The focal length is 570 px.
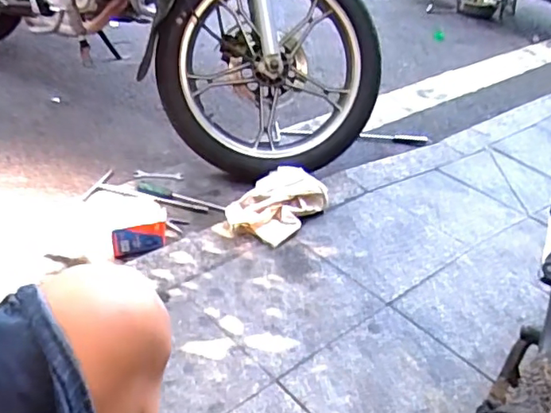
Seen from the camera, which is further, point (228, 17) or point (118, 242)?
point (228, 17)

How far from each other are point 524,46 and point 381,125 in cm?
107.2

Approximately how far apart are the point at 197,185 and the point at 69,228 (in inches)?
13.09

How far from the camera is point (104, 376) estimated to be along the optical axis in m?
0.383

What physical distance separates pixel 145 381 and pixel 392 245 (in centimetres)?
93.7

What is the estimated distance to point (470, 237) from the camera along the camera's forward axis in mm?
1349

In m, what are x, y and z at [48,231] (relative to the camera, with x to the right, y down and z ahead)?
(-0.528, 0.058, 1.339)

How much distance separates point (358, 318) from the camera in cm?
109.8

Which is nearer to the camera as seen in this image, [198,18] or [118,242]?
[118,242]

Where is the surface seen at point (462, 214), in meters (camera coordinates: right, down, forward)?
(0.466, 0.019, 1.434)

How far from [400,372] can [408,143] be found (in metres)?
0.933

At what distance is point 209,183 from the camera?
4.907 ft

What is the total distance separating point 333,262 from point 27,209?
734 mm

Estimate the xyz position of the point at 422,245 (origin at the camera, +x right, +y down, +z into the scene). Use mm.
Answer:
(328, 88, 1284)

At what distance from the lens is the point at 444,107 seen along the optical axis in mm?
1986

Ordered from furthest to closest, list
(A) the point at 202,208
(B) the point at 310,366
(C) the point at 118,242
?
(A) the point at 202,208, (C) the point at 118,242, (B) the point at 310,366

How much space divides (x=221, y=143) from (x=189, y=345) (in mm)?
673

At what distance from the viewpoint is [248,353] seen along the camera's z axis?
100.9cm

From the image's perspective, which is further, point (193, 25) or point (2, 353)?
point (193, 25)

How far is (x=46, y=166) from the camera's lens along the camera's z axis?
148.0cm

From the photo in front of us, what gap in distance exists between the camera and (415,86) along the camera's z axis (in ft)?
6.794

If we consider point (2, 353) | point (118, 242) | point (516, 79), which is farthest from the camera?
point (516, 79)

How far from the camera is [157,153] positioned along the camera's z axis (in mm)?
1599
